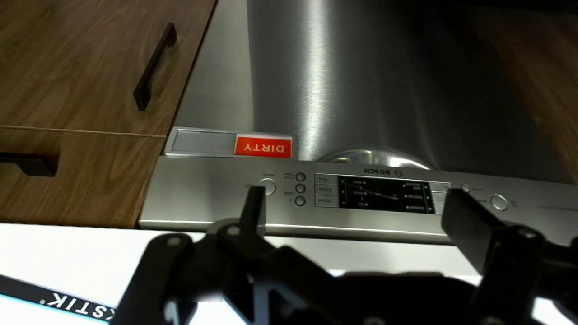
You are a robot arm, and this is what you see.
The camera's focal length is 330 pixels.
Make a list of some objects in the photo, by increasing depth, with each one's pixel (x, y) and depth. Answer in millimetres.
1. black tape strip: [13, 287]; 330 mm
2. wooden cabinet: [100, 180]; 430 mm
3. stainless steel dishwasher: [389, 107]; 541 mm
4. wooden cabinet: [75, 65]; 578 mm

